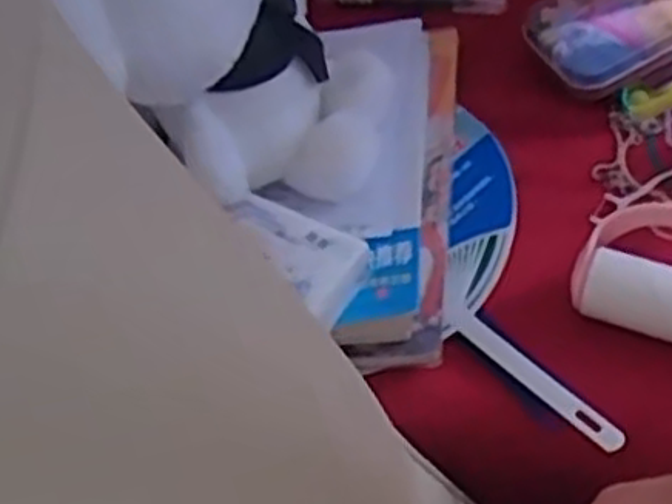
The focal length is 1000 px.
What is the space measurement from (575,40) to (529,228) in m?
0.132

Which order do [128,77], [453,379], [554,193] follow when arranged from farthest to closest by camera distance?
[554,193] → [453,379] → [128,77]

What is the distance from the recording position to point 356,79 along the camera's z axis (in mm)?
606

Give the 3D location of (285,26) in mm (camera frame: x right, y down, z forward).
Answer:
(-27, -125, 568)

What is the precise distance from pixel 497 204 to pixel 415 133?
73mm

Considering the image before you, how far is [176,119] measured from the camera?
0.548m

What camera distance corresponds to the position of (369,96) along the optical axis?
61.4 cm

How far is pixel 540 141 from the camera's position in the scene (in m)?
0.667

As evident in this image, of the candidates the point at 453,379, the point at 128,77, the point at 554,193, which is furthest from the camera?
the point at 554,193

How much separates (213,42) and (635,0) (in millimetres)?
307

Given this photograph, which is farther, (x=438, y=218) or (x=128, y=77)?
(x=438, y=218)

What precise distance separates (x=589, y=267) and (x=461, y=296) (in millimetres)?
80

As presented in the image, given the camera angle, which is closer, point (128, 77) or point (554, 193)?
point (128, 77)

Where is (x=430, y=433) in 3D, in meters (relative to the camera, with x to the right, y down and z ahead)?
(0.054, 0.104, 0.571)

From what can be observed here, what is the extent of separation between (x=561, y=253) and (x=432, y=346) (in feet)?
0.340

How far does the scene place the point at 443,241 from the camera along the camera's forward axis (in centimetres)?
62.6

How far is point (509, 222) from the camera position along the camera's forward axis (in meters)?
0.625

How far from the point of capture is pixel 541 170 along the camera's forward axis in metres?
0.654

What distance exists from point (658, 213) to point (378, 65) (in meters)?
0.198

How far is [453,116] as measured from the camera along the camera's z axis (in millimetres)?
671

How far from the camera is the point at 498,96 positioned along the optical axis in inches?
27.16

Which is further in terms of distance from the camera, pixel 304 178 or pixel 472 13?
pixel 472 13

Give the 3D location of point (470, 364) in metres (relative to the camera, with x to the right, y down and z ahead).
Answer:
(0.078, 0.065, 0.576)
